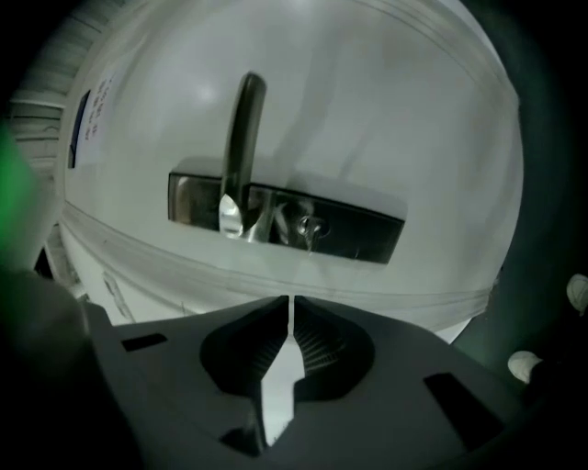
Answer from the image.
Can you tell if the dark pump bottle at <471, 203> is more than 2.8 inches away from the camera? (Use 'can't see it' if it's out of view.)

can't see it

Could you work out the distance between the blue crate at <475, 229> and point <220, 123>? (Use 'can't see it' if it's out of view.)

can't see it

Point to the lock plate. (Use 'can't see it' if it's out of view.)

<359, 229>

